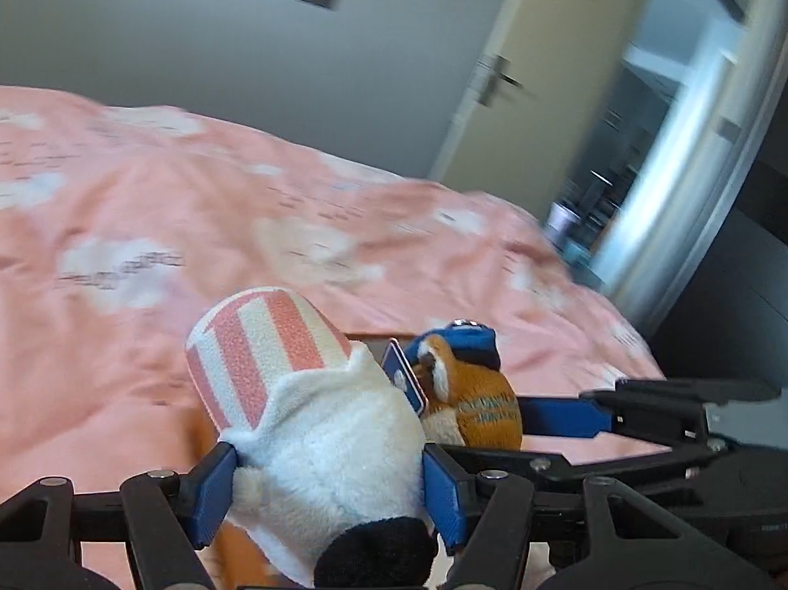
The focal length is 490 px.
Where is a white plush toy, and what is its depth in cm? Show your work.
Pixel: (328, 441)
Edge pixels: (240, 462), (416, 416)
Span in pixels = √((416 - 240)² + (462 - 416)²) = 182 px
Real span ≈ 5.2 cm
Depth = focal length · real span / span in pixels = 490 · 5.2 / 182 = 14.0 cm
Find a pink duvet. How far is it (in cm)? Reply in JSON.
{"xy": [6, 290], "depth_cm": 46.5}
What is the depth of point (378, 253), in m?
0.88
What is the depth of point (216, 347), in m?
0.15
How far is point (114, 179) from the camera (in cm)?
63.3
